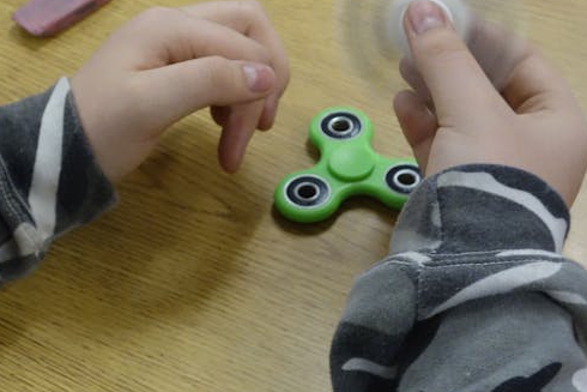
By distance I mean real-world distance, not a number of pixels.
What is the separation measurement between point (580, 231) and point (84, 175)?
1.00 ft

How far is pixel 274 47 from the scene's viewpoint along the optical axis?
62 centimetres

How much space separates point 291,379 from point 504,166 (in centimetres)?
16

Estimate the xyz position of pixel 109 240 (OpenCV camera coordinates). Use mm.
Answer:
(-115, 28, 569)

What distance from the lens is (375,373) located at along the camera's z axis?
443 millimetres

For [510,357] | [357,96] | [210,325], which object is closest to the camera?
[510,357]

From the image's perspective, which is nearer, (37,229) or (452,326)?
(452,326)

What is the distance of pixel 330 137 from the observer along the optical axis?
597 mm

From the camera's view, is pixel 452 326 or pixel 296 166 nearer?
pixel 452 326

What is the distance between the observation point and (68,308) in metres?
0.53

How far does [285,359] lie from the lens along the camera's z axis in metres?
0.50

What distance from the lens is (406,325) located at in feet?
1.42

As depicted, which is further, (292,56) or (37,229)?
(292,56)

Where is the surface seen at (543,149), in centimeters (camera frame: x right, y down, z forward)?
(14, -3, 49)

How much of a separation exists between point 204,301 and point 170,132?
0.15 metres

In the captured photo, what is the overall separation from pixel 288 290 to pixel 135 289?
9cm

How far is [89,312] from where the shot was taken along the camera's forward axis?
1.74 feet

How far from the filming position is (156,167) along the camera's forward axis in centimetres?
61

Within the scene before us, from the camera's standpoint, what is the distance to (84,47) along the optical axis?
26.1 inches

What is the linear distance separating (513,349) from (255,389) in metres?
0.15

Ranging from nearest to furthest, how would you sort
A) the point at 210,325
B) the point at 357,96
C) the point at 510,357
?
the point at 510,357 < the point at 210,325 < the point at 357,96

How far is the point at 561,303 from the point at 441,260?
0.21 feet

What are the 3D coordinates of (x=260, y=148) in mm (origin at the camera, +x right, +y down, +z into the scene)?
(-22, -32, 611)
